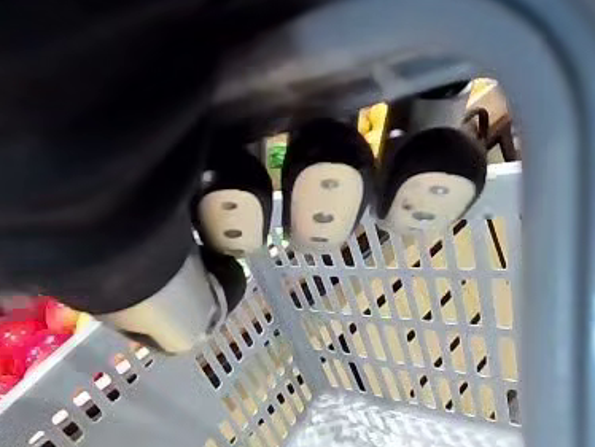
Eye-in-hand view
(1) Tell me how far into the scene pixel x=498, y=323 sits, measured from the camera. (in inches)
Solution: The camera is 11.1 inches from pixel x=498, y=323.
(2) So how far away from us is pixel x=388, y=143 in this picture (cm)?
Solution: About 10.9 centimeters from the camera.
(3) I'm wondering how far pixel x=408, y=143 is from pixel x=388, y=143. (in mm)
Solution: The distance is about 5 millimeters.
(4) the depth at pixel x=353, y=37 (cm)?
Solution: Depth: 6.2 centimeters.
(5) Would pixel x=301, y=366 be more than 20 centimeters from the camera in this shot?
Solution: yes
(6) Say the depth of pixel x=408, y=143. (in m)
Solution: About 0.105 meters from the camera.
